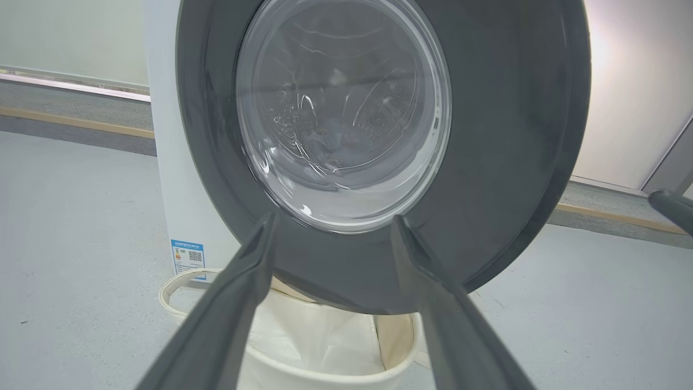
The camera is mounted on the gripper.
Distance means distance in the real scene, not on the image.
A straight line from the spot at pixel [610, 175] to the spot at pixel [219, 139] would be 2278 millimeters long.
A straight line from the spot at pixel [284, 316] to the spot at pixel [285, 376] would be 208 millimeters long.
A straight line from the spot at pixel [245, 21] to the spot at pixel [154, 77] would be 166 millimeters long.
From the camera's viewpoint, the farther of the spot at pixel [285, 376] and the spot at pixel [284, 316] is the spot at pixel [284, 316].
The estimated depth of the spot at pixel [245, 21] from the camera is 374 millimeters.
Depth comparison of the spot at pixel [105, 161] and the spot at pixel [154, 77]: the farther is the spot at pixel [105, 161].
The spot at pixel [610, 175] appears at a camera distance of 1732 millimeters.
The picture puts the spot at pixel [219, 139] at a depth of 433 millimeters.
